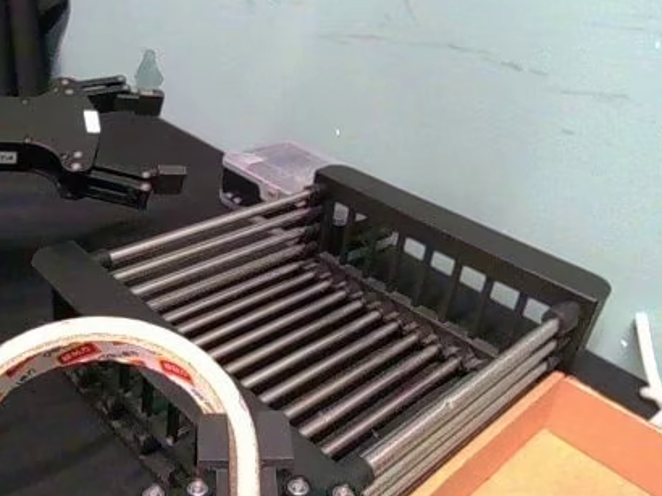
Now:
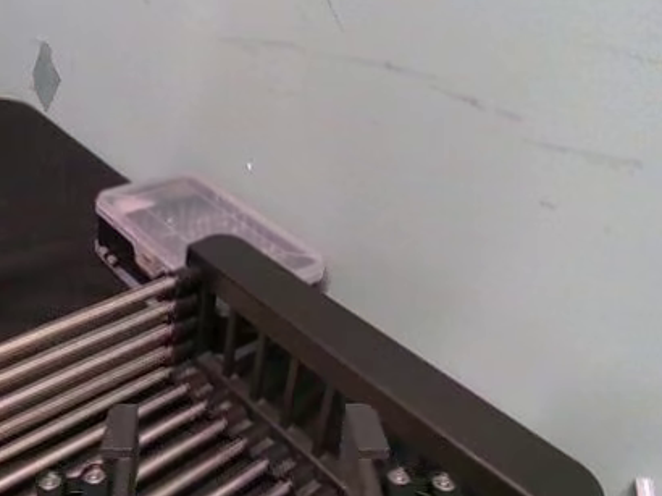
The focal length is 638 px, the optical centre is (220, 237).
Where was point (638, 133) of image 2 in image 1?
[625, 77]
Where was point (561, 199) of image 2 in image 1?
[576, 126]
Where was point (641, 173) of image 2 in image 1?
[628, 103]
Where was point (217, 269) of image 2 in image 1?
[339, 183]
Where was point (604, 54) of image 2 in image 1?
[602, 28]
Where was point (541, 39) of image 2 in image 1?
[561, 22]
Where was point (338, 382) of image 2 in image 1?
[434, 243]
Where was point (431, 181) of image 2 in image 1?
[485, 125]
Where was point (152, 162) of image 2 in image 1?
[250, 137]
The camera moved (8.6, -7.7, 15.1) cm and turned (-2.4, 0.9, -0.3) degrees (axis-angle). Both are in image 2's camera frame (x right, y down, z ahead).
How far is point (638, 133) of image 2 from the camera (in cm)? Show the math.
In image 1: (625, 77)
Lens distortion: small
With the camera's turn undone = (625, 77) rotated by (2.4, -0.9, 0.3) degrees = (616, 52)
Disparity in y = 52 − 133 = -81 px
Pixels from centre = 52 − 237 = -185 px
Depth = (focal length × move down − pixels from centre × move ahead) ÷ disparity = (638 × (-7.7) − (-185) × 15.1) ÷ (-81) = (-4912.6 − (-2793.5)) ÷ (-81) = -2119.1 ÷ (-81) = 26.2 cm
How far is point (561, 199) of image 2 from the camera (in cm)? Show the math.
In image 1: (576, 126)
Lens distortion: small
With the camera's turn undone = (576, 126) rotated by (2.4, -0.9, 0.3) degrees = (566, 101)
Disparity in y = 101 − 199 = -98 px
Pixels from centre = 101 − 237 = -136 px
Depth = (focal length × move down − pixels from centre × move ahead) ÷ disparity = (638 × (-7.7) − (-136) × 15.1) ÷ (-98) = (-4912.6 − (-2053.6)) ÷ (-98) = -2859 ÷ (-98) = 29.2 cm
